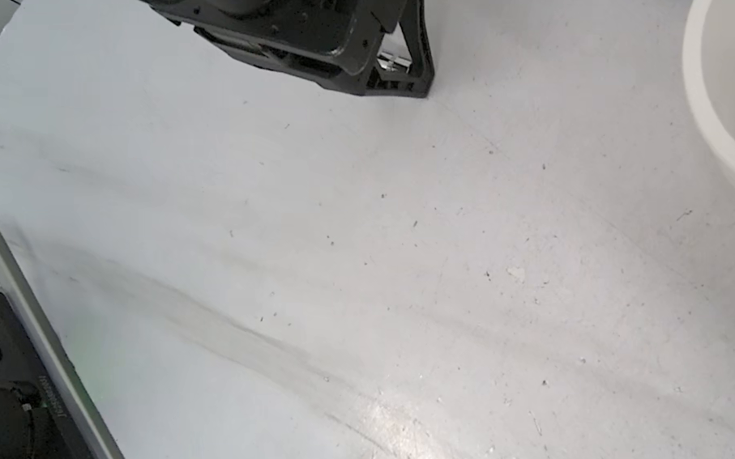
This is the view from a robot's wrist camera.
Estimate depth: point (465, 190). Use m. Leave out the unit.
0.264
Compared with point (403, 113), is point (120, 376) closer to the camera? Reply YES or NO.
NO
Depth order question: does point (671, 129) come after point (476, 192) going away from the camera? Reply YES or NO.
NO
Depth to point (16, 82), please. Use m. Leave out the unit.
0.484
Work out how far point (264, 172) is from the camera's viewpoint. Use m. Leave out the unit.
0.337
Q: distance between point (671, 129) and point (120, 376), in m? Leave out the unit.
0.333
